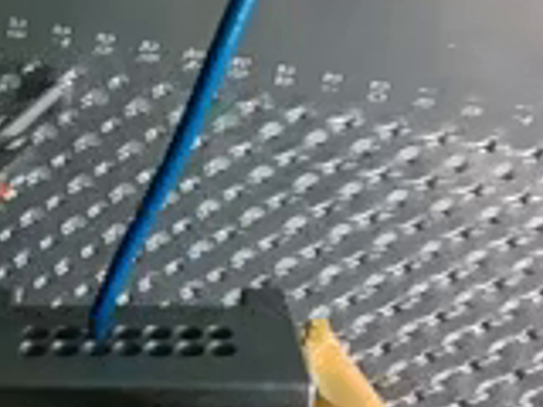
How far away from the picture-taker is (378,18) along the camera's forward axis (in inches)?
17.39

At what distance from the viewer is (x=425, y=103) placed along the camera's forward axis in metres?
0.452

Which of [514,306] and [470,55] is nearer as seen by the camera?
[470,55]

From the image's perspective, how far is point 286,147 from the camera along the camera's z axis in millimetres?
457

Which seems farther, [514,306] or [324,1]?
[514,306]

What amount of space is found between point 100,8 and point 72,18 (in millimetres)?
13

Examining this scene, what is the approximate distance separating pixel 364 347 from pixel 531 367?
0.074m

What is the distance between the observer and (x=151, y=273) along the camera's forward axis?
1.550ft

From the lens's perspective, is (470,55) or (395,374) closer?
(470,55)

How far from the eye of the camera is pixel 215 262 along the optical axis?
1.545 ft

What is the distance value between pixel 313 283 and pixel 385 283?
0.104ft

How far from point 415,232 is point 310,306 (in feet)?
0.190

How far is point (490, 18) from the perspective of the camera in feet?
1.451

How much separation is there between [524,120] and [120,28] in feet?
0.577

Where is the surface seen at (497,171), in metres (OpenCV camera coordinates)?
(0.096, -0.014, 0.463)

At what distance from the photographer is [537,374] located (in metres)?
0.487

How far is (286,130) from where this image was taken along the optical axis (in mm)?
455

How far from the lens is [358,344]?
0.483 metres

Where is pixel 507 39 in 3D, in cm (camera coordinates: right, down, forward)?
(9.6, -6.8, 44.5)

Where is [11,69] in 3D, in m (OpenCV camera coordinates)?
(-0.115, -0.060, 0.445)

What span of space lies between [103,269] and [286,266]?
0.085 metres
